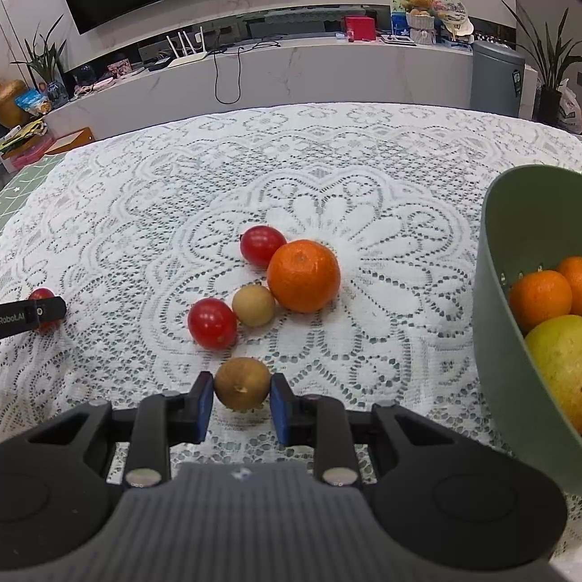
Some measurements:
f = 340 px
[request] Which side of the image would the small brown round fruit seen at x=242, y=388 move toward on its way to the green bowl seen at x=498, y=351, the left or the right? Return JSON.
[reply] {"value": "right"}
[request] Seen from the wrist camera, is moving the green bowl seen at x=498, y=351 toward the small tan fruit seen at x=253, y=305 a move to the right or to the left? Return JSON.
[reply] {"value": "left"}
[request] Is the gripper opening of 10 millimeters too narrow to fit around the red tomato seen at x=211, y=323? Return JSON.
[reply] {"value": true}
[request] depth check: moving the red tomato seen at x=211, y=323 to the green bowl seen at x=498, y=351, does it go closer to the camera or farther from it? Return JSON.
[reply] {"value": "closer"}
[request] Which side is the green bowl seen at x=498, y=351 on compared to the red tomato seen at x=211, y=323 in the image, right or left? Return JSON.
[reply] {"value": "right"}
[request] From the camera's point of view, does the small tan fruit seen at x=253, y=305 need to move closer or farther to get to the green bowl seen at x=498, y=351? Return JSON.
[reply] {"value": "closer"}
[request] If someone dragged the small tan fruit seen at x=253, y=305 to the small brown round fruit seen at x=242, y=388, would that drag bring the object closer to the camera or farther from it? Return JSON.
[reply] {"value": "closer"}
